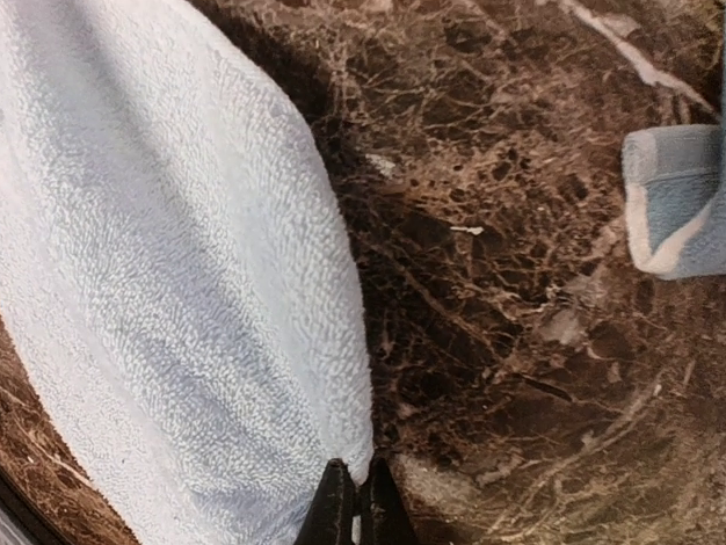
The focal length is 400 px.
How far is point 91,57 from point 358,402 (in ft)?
0.49

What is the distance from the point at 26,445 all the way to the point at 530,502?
9.53 inches

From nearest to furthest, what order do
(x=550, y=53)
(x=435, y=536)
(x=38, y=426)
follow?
(x=550, y=53) → (x=435, y=536) → (x=38, y=426)

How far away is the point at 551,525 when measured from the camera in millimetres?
110

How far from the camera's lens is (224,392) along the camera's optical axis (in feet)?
0.36

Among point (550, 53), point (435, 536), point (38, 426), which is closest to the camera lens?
point (550, 53)

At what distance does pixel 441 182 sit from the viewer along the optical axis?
0.10 metres

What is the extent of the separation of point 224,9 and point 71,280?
106mm

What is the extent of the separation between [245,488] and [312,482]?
0.02m

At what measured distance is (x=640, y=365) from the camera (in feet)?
0.33

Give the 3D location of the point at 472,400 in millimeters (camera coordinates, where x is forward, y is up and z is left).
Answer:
(109, -37, -32)

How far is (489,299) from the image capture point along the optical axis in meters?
0.10

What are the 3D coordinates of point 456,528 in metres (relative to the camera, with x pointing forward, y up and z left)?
(0.114, -0.087, -0.032)

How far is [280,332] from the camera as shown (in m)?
0.10

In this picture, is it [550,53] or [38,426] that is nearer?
[550,53]

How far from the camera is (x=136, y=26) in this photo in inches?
4.05

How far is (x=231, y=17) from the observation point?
10.6 cm

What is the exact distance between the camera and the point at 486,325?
10.6cm

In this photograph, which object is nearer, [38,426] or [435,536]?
[435,536]

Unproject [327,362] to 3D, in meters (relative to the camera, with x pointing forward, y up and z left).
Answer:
(0.097, -0.022, 0.009)

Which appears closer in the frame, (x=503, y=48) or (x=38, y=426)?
(x=503, y=48)

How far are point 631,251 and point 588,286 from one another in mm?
17

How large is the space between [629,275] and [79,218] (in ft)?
0.57
